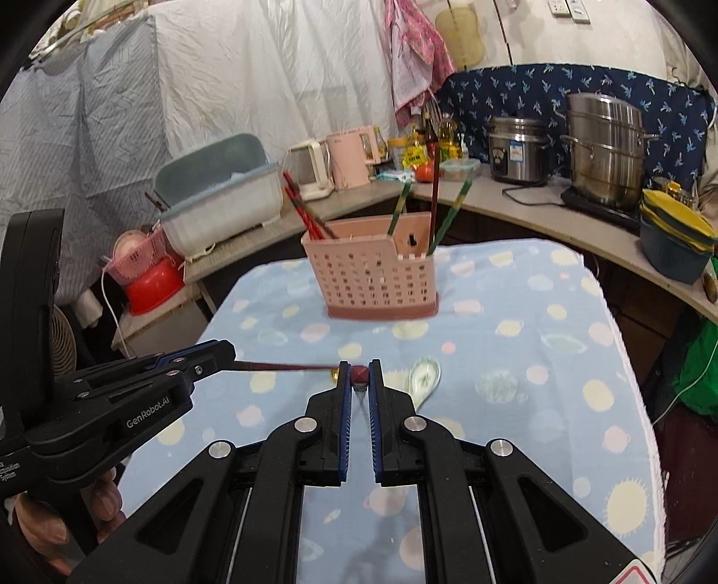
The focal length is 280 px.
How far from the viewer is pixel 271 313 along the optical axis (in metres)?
0.518

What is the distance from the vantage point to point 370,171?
41.43 inches

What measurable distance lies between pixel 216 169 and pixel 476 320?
932mm

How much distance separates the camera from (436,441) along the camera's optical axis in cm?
6.8

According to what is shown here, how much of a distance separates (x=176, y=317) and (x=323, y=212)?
553 mm

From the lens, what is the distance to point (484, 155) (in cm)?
122.9

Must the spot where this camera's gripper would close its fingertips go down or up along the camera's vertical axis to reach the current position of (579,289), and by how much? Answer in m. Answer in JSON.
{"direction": "up", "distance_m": 0.058}

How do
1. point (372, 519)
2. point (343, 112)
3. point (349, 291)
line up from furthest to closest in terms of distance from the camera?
point (343, 112) > point (349, 291) > point (372, 519)

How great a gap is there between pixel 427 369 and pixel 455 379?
38 mm

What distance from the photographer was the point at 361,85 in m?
1.003

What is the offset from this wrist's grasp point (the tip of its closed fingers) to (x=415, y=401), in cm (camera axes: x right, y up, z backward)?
(6.3, -7.9, -17.8)

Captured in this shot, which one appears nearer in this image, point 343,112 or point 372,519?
point 372,519

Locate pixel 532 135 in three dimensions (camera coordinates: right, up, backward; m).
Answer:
(0.610, 0.590, -0.717)

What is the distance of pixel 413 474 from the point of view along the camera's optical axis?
6.3cm

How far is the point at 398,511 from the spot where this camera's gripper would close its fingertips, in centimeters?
18.5

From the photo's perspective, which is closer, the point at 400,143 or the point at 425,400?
the point at 425,400

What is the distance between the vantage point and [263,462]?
59mm

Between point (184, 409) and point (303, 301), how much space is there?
0.420m

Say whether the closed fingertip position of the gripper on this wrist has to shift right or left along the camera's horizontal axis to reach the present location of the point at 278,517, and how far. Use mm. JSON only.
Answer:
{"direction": "left", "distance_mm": 18}

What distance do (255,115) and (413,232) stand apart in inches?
34.79

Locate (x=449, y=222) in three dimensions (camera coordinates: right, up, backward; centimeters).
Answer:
(11.0, 9.9, -32.4)

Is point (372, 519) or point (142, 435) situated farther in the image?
point (372, 519)

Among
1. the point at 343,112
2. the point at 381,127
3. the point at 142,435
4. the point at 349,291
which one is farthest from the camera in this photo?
the point at 381,127

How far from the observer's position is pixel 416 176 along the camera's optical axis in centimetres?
101.1

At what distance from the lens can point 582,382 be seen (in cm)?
25.2

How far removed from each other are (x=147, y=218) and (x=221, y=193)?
417 millimetres

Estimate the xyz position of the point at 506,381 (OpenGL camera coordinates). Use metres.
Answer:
(0.176, -0.095, -0.296)
